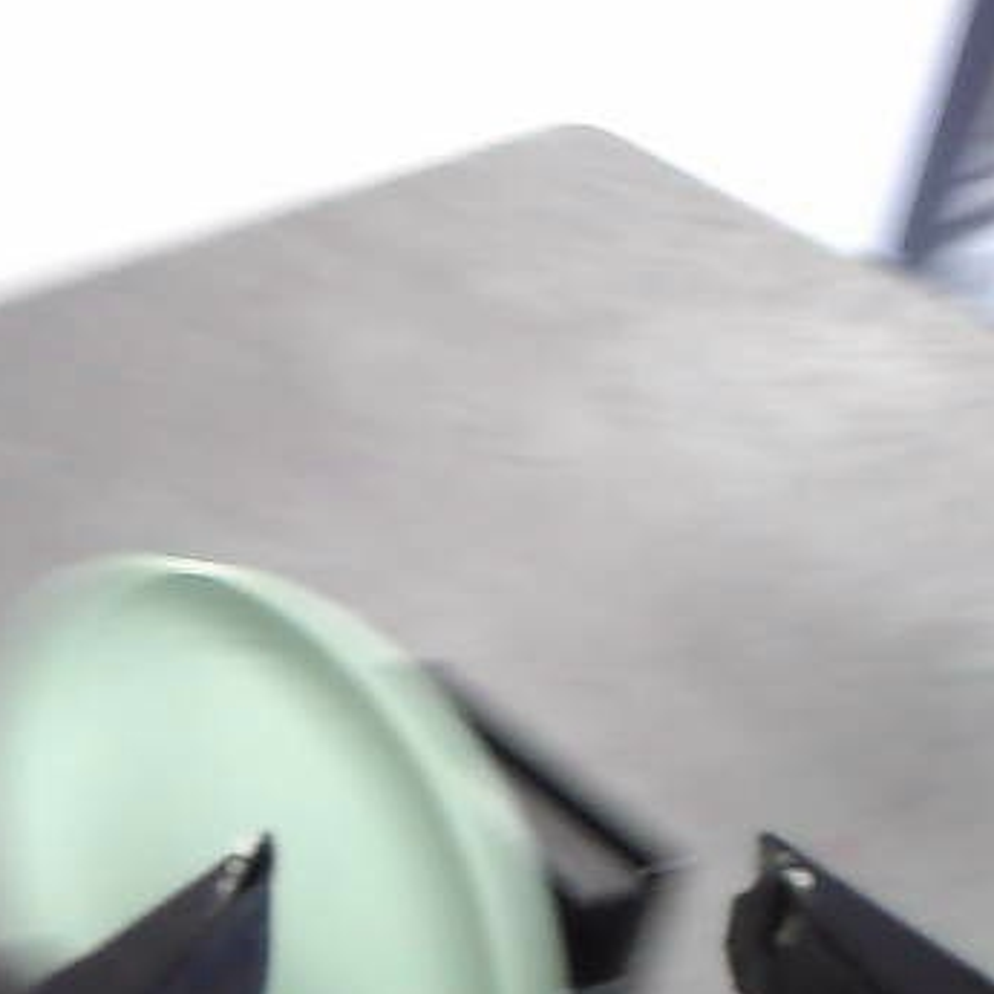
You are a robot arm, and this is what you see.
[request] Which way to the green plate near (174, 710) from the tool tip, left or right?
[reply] Left.
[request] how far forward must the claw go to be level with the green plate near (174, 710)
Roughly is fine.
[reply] 0.22 m.
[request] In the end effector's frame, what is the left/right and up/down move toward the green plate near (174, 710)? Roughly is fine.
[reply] Left 0.10 m / down 0.08 m.
